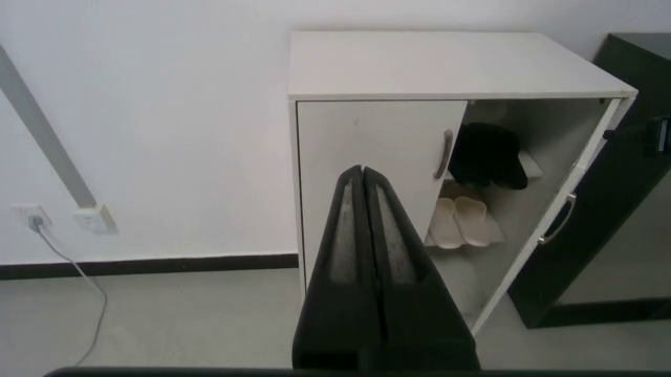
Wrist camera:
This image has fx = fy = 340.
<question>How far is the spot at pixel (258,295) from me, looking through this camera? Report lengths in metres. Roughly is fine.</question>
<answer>1.04</answer>
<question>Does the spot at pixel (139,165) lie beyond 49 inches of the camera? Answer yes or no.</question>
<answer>no</answer>
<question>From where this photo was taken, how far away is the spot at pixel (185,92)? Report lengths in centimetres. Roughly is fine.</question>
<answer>70</answer>
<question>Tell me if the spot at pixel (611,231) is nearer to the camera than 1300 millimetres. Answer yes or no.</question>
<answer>yes</answer>
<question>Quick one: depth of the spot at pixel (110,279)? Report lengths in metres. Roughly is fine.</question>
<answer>1.06</answer>
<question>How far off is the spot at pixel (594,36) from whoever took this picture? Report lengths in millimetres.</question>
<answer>693</answer>
